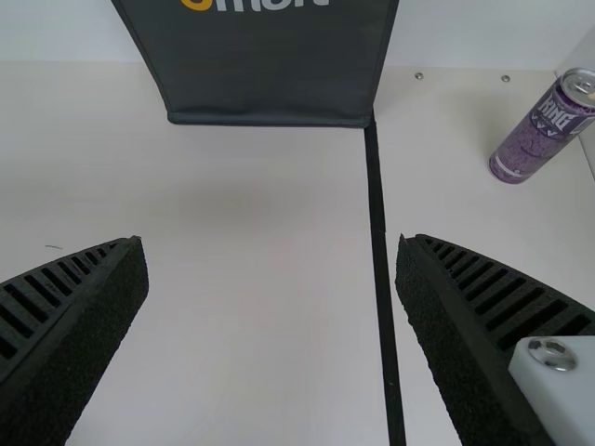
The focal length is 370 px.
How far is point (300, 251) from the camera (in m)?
0.459
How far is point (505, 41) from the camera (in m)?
0.544
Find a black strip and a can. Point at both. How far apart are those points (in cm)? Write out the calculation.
Black strip: pixel (373, 158), depth ≈ 51.7 cm
Can: pixel (562, 113), depth ≈ 38.3 cm
Gap across the image ≈ 17.7 cm
Depth gap = 51.7 - 38.3 = 13.4 cm
Straight-line distance = √(gap across the image² + depth gap²) = √(17.7² + 13.4²) = 22.2 cm
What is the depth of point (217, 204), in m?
0.484
